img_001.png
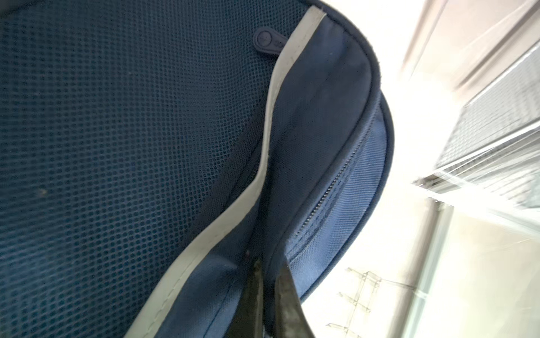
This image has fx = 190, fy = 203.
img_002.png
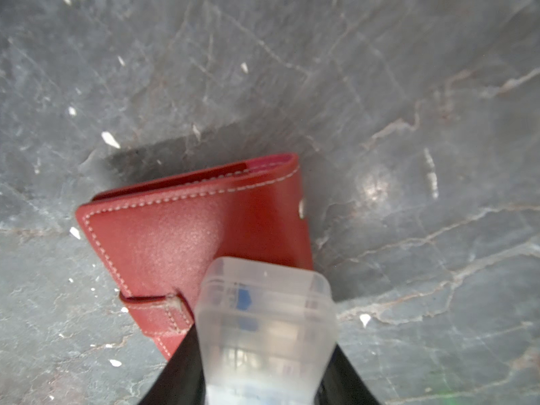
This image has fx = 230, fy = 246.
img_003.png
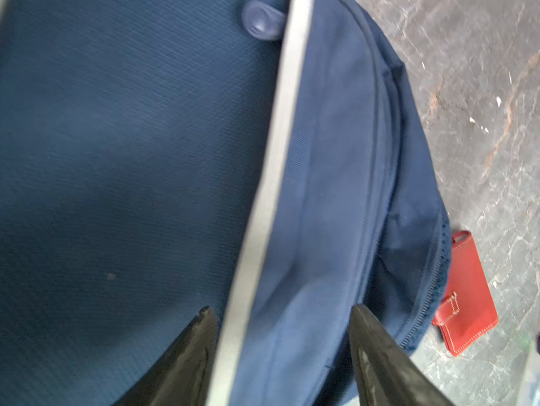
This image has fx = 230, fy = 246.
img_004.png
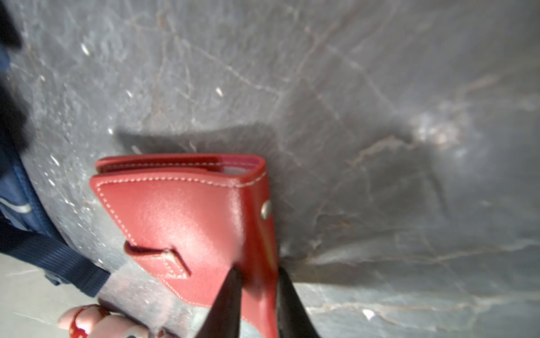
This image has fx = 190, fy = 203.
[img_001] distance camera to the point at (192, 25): 91 mm
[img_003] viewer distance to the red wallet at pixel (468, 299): 235 mm
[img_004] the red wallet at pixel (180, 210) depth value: 74 mm
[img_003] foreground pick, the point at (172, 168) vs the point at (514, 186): the point at (172, 168)
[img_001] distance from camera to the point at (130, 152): 78 mm
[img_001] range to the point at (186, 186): 91 mm
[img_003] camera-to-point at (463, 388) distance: 256 mm
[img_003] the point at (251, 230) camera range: 104 mm
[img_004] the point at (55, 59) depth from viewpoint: 76 mm
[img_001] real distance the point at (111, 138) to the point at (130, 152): 8 mm
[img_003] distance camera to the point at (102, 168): 94 mm
